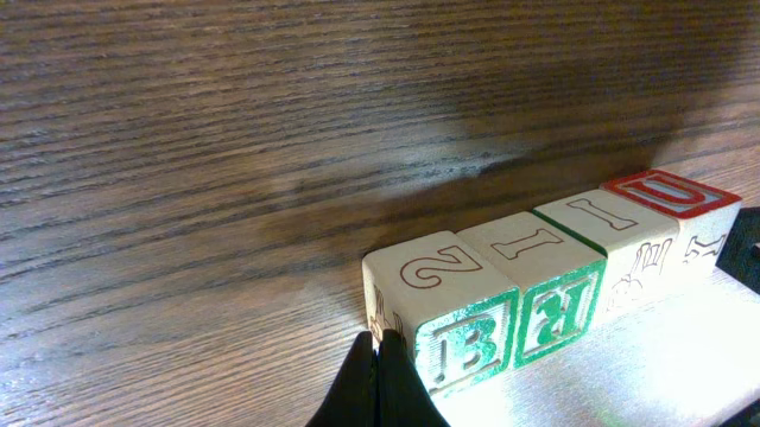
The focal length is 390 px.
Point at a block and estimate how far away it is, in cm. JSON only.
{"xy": [552, 266], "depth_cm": 9.8}
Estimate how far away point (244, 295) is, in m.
0.098
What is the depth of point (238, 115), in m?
0.080
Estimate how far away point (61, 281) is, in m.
0.079
